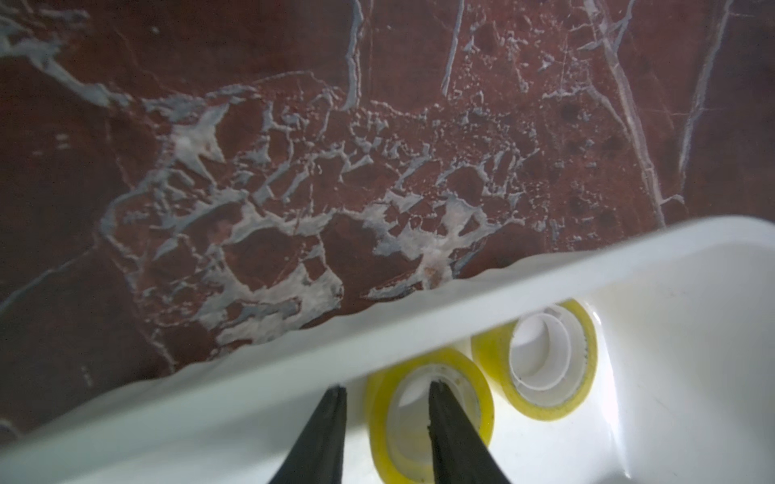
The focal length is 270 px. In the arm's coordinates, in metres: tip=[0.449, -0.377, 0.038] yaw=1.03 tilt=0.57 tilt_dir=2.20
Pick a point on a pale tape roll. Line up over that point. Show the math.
Pale tape roll: at (396, 387)
Going straight down, the gripper lands at: (387, 394)
Gap right in the image ≈ 0.002 m
Gap up in the image ≈ 0.004 m
Image right, in the arm's axes = (cos(yaw), sin(yaw)) = (cos(1.03), sin(1.03)) = (0.515, 0.857)
Image up, in the arm's axes = (-sin(yaw), cos(yaw)) = (-0.857, 0.515)
Move = gap right · image right + gap up · image up = 0.002 · (0.515, 0.857) + 0.004 · (-0.857, 0.515) = (-0.002, 0.004) m
Goal = tip + move = (0.449, -0.377) + (-0.002, 0.004) = (0.447, -0.373) m
Distance to move = √((-0.002)² + 0.004²) = 0.004 m
Lined up already (within 0.02 m)? 0.004 < 0.02, so yes
